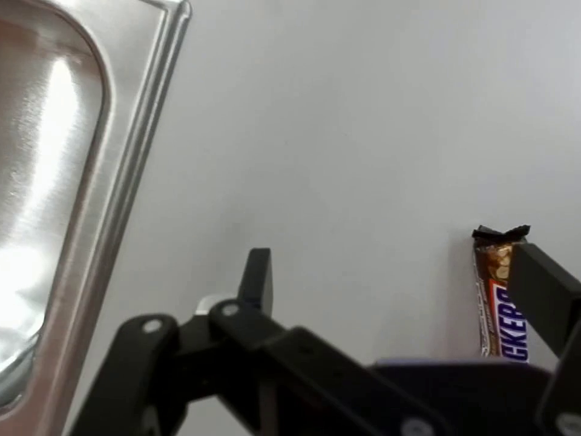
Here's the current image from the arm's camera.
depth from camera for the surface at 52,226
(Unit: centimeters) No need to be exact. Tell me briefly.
From where the picture was taken, the surface at 52,226 is about 31 cm away.

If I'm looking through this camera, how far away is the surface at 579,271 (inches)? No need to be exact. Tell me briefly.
Measured from the camera, the surface at 579,271 is 11 in away.

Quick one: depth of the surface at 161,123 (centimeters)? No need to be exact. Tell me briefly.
Relative to the camera, the surface at 161,123 sits at a depth of 28 cm.

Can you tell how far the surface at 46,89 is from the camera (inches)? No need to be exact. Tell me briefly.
The camera sees the surface at 46,89 at a depth of 11 in.

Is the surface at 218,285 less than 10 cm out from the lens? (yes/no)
No.

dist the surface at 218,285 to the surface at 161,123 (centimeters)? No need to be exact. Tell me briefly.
A string stretched from the surface at 218,285 to the surface at 161,123 would measure 11 cm.

